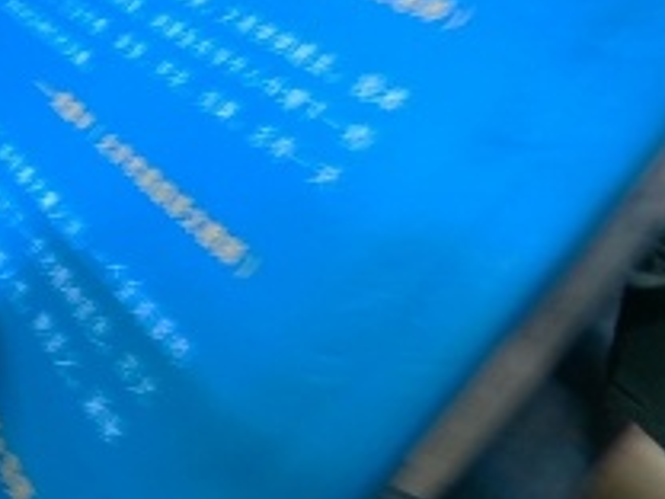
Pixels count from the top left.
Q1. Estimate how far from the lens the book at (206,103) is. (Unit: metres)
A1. 0.095

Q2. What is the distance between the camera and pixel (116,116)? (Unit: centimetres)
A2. 10.1

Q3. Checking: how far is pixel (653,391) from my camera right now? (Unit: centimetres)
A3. 8.6

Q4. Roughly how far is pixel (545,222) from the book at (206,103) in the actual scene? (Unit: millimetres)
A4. 47

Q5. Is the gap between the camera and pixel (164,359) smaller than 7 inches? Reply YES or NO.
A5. YES

